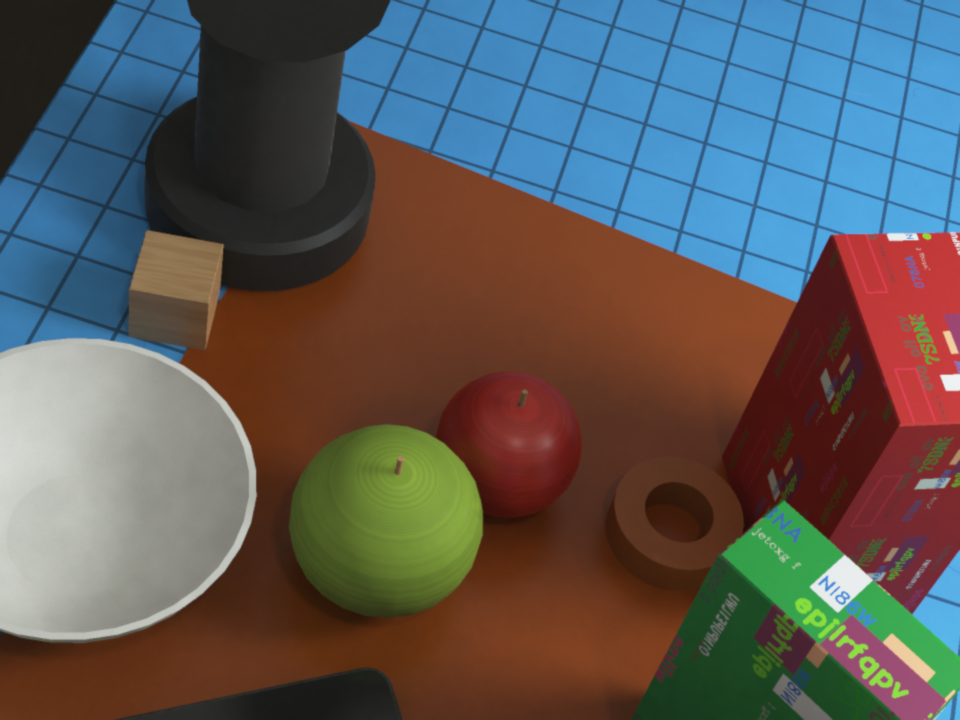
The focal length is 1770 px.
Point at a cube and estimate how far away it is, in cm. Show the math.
Pixel: (175, 290)
Edge pixels: (165, 342), (184, 237)
Span in pixels = √((184 - 165)² + (342 - 237)²) = 107 px
True span ≈ 5.0 cm
Depth = focal length × true span / span in pixels = 1770 × 5.0 / 107 = 82.7 cm
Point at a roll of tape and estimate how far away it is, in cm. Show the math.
Pixel: (681, 492)
Edge pixels: (629, 572), (710, 469)
Span in pixels = √((710 - 629)² + (572 - 469)²) = 131 px
True span ≈ 6.3 cm
Depth = focal length × true span / span in pixels = 1770 × 6.3 / 131 = 85.1 cm
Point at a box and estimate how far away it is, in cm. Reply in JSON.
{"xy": [865, 410], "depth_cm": 69.1}
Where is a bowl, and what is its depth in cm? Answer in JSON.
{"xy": [113, 489], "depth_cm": 77.7}
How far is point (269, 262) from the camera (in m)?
0.84
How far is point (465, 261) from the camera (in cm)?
89.4
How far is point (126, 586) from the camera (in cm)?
74.9
